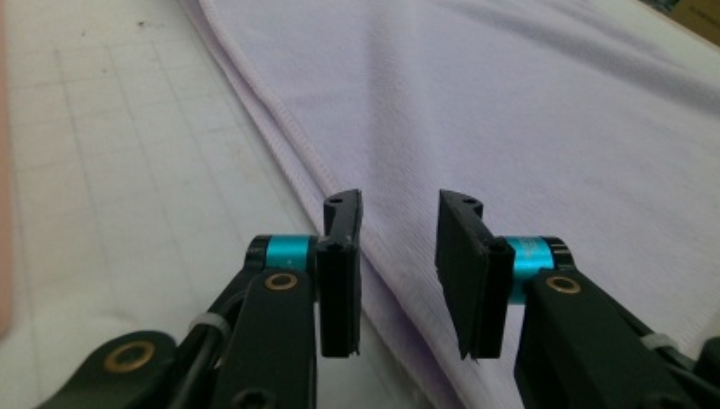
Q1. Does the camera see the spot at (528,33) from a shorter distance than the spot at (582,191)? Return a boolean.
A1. False

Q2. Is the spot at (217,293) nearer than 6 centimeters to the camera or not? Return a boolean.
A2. False

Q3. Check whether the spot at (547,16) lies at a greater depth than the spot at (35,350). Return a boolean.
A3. True

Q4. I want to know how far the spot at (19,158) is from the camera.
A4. Roughly 13.3 centimeters.

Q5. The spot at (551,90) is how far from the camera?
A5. Roughly 24.6 centimeters.

